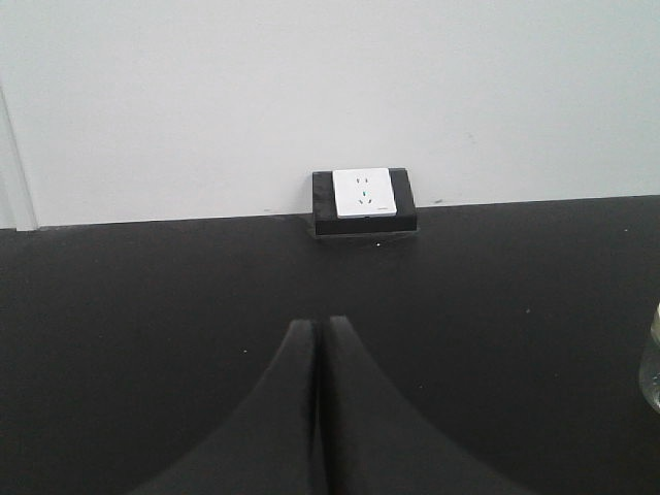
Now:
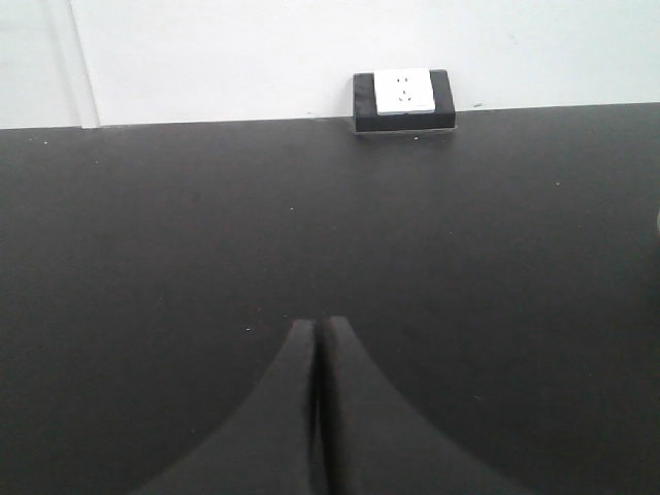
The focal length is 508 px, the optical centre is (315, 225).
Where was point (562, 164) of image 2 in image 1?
[529, 280]
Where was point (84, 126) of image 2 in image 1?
[19, 228]
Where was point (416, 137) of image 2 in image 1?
[377, 243]
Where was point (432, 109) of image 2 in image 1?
[393, 213]
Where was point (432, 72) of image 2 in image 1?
[392, 171]
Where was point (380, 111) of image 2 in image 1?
[340, 215]
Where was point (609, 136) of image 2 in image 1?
[572, 242]
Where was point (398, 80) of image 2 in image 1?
[358, 181]
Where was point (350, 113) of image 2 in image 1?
[309, 211]
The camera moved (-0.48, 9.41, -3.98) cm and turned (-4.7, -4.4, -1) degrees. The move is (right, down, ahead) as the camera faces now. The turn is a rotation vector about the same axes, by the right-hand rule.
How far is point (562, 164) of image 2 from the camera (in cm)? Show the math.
Same point in image 1: (529, 280)
Lens distortion: small
Without the rotation = (529, 280) rotated by (4.7, 4.4, 1) degrees = (574, 244)
Shift in y = 244 − 164 = 80 px
Pixels from centre = 244 − 225 = 19 px
Depth = (focal length × move down − pixels from centre × move ahead) ÷ shift = (508 × 9.41 − 19 × (-3.98)) ÷ 80 = (4780.28 − (-75.62)) ÷ 80 = 4855.9 ÷ 80 = 60.7 cm
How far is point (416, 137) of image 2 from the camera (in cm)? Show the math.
Same point in image 1: (377, 243)
Lens distortion: small
Without the rotation = (377, 243) rotated by (4.7, 4.4, 1) degrees = (417, 203)
Shift in y = 203 − 137 = 66 px
Pixels from centre = 203 − 225 = -22 px
Depth = (focal length × move down − pixels from centre × move ahead) ÷ shift = (508 × 9.41 − (-22) × (-3.98)) ÷ 66 = (4780.28 − 87.56) ÷ 66 = 4692.72 ÷ 66 = 71.1 cm
